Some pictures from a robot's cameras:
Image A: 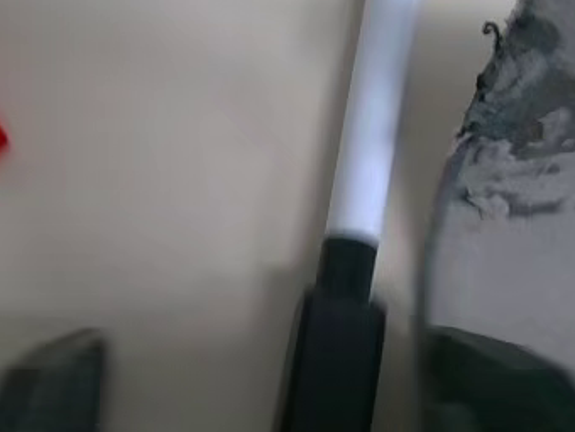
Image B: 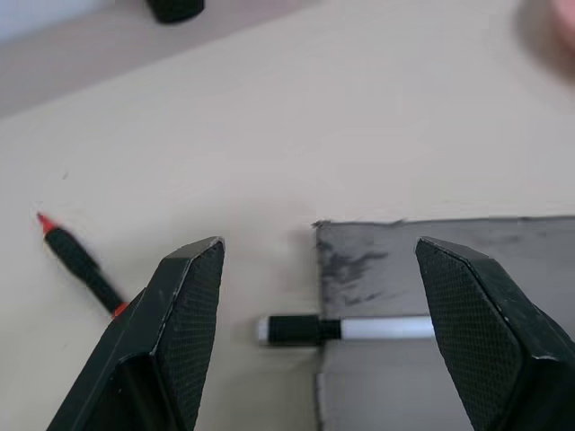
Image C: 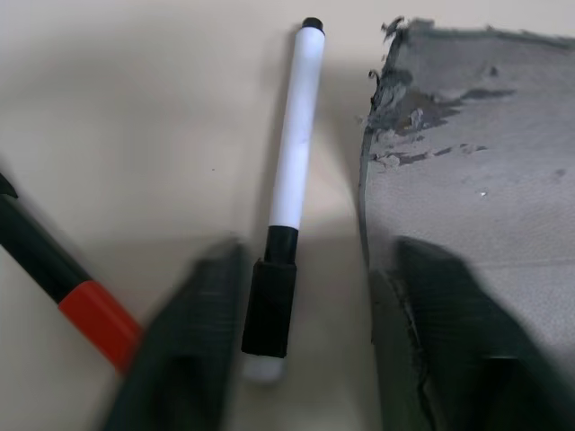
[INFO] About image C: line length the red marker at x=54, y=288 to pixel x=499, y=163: 0.140 m.
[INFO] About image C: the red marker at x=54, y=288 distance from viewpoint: 0.095 m.
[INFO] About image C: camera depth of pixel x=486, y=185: 0.115 m.
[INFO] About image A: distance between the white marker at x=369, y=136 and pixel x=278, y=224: 0.022 m.
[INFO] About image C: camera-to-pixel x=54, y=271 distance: 0.096 m.
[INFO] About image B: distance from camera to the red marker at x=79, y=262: 0.214 m.
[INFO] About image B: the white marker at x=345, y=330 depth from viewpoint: 0.170 m.
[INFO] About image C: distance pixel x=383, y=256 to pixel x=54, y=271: 0.094 m.
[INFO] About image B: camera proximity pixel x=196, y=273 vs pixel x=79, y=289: Pixel x=196, y=273.
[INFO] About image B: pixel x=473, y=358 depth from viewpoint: 0.072 m.
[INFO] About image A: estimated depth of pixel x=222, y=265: 0.118 m.
